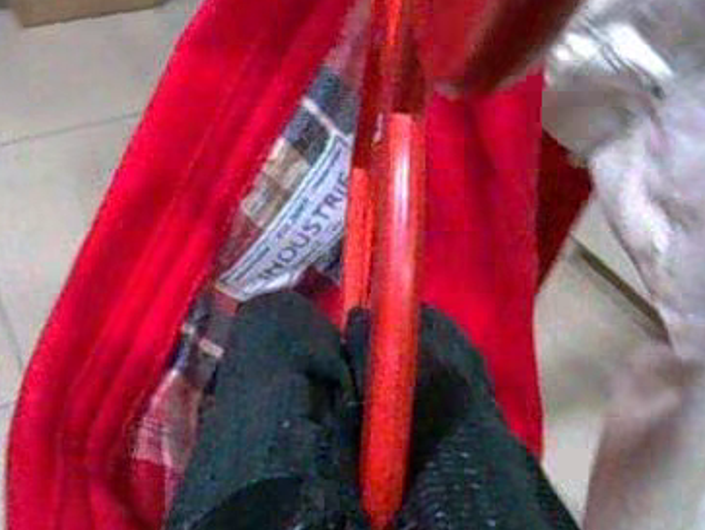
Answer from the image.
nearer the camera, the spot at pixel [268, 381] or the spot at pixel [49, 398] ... The spot at pixel [268, 381].
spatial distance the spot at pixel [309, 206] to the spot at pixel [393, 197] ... 3.9 in.
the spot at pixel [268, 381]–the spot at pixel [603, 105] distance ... 16.4 in.
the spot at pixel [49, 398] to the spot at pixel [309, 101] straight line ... 3.4 in.
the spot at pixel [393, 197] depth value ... 2.7 in.
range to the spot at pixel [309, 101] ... 6.4 in.
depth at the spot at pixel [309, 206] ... 6.5 in.
